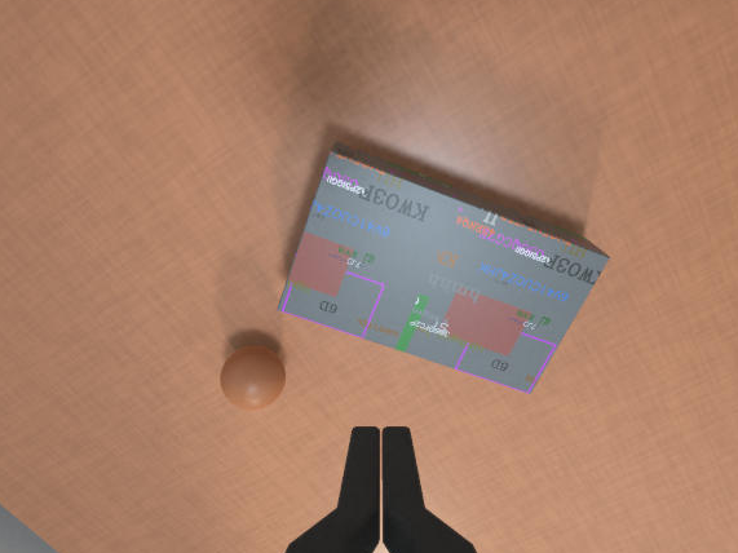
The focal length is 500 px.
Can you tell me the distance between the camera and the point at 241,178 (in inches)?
14.49

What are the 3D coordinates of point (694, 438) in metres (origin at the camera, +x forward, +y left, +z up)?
(0.445, -0.292, -0.146)

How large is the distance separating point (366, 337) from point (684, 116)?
0.27 meters

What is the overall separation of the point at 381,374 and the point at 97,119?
0.28 meters

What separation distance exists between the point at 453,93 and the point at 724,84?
183mm

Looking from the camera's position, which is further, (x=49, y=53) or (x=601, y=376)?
(x=601, y=376)

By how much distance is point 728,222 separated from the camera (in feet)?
1.22

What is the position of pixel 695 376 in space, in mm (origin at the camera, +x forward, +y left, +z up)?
(421, -277, -85)

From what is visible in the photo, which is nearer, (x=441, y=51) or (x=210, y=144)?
(x=441, y=51)

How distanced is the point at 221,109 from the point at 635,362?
1.248 ft

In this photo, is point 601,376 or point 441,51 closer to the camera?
point 441,51

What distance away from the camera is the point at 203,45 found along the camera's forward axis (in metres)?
0.34

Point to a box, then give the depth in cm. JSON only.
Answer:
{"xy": [437, 270], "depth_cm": 34.0}

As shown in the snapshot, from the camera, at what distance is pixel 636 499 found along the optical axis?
18.57 inches

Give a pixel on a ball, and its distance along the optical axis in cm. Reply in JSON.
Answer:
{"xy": [252, 377], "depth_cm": 37.6}

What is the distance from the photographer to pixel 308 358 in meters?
0.42

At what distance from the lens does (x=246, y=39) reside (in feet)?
1.10

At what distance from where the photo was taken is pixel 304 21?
330mm

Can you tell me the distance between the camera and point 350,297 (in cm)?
34.9
